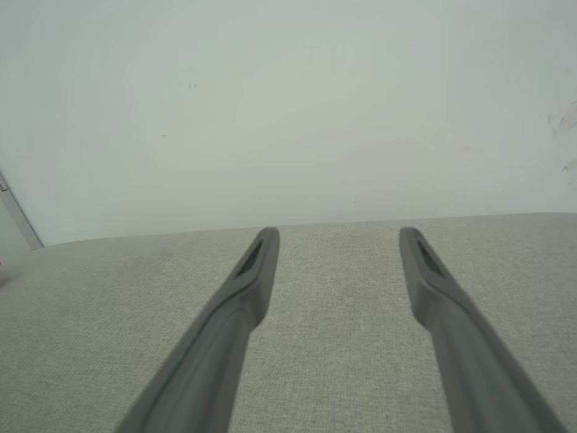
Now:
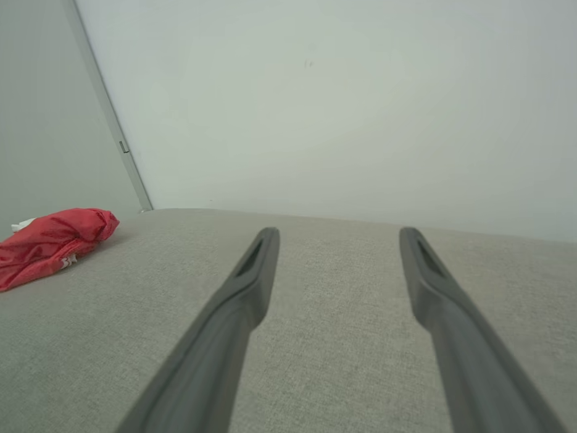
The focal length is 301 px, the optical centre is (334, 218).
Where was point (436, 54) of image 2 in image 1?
[307, 71]
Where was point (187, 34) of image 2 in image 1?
[61, 60]
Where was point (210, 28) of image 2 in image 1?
[86, 54]
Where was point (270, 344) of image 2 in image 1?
[162, 344]
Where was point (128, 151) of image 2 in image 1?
[6, 188]
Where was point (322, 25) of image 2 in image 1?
[201, 48]
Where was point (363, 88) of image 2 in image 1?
[249, 105]
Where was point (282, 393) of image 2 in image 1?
hidden
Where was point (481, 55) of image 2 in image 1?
[344, 71]
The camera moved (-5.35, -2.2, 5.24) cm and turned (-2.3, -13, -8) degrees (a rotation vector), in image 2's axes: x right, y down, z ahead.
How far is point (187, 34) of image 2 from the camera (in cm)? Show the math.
Same point in image 1: (61, 60)
Lens distortion: too large to triangulate
Depth ≈ 66.4 cm
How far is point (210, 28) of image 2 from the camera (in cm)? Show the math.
Same point in image 1: (86, 54)
Lens distortion: too large to triangulate
Depth ≈ 63.8 cm
